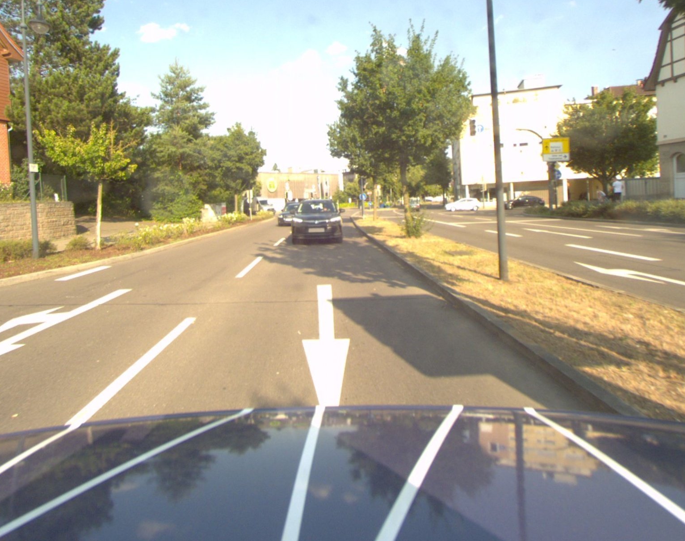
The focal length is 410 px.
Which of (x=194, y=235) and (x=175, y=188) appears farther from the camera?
(x=175, y=188)

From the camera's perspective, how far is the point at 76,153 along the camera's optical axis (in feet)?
35.2

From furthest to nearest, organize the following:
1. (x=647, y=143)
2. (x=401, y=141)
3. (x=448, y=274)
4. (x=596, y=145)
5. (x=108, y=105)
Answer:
(x=596, y=145), (x=647, y=143), (x=108, y=105), (x=401, y=141), (x=448, y=274)

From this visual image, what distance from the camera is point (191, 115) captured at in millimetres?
26782

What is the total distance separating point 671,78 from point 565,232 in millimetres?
10653

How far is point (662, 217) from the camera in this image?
17.9m

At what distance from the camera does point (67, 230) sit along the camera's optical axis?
59.6ft

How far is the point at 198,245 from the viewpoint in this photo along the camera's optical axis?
16.3m

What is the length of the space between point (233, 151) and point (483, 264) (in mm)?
20724

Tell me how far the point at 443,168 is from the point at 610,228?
53.5 metres

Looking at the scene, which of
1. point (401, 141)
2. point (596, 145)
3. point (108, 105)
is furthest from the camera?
point (596, 145)

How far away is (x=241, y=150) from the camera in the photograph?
25.0m

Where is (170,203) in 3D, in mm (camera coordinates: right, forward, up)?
(-12213, 27469, 4727)

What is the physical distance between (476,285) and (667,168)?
20.6m

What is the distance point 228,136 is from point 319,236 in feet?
58.3

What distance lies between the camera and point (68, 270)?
9733mm

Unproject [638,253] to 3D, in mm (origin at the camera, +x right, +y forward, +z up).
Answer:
(8048, 11706, 561)

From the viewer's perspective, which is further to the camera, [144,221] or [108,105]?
[144,221]

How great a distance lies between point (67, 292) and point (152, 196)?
71.5 feet

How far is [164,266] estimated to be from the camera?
11.0 metres

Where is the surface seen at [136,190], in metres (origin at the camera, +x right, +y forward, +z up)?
(-18.21, 34.03, 6.97)

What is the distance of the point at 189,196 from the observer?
2743 cm
